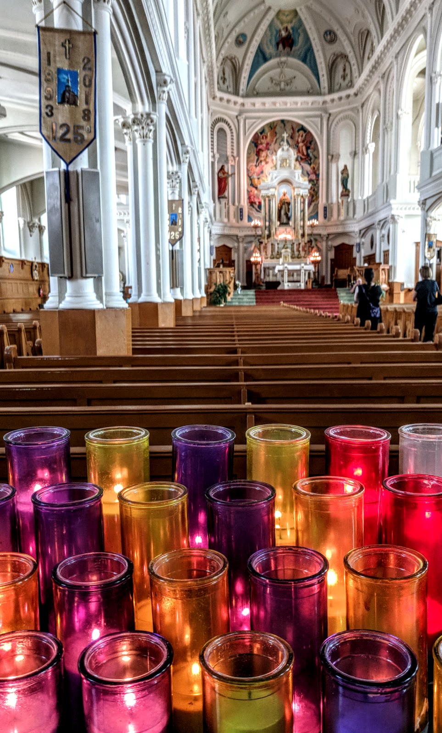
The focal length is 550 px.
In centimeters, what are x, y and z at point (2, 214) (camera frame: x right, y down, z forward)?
(-627, -435, 1570)

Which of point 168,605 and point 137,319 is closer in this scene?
point 168,605

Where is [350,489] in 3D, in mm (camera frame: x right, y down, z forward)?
(187, 179, 794)

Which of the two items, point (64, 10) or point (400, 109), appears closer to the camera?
point (64, 10)

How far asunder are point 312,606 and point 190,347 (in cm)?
351

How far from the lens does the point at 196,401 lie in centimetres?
253

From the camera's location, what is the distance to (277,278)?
24.3 metres

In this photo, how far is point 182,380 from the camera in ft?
10.1

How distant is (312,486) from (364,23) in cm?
2583

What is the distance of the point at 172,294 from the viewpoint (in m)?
10.7

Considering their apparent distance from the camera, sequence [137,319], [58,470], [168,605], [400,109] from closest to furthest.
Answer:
[168,605] → [58,470] → [137,319] → [400,109]

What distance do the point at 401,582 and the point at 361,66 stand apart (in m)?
26.9

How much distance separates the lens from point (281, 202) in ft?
82.6

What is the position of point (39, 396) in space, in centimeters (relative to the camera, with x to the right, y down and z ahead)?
(-83, 14, 250)

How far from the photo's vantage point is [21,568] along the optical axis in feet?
2.19

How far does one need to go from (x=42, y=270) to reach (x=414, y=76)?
14.2 meters

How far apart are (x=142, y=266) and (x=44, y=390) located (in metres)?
5.37

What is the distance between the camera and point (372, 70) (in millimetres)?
21281

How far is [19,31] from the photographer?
7934 millimetres

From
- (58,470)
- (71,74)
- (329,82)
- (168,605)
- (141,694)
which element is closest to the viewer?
(141,694)

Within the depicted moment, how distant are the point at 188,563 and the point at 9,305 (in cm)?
1685

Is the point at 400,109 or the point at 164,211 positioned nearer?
the point at 164,211

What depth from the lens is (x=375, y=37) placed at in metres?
20.5
